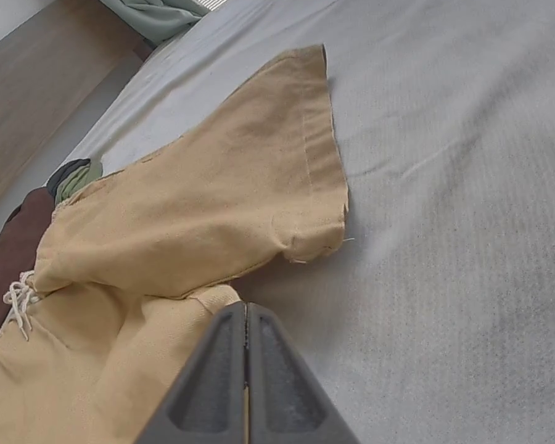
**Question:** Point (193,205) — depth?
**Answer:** Looks like 20.9 centimetres.

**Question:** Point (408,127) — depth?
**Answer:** Looks like 17.2 centimetres.

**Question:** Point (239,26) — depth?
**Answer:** Looks like 58.5 centimetres.

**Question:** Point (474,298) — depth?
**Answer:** Looks like 11.3 centimetres.

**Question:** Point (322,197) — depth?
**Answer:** Looks like 17.9 centimetres.

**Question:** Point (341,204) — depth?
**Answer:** Looks like 16.4 centimetres.

